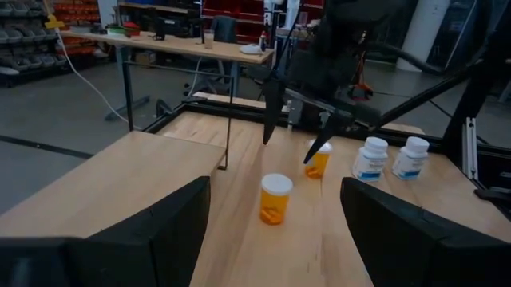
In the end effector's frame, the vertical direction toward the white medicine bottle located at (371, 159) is down.
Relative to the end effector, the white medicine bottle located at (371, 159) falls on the right.
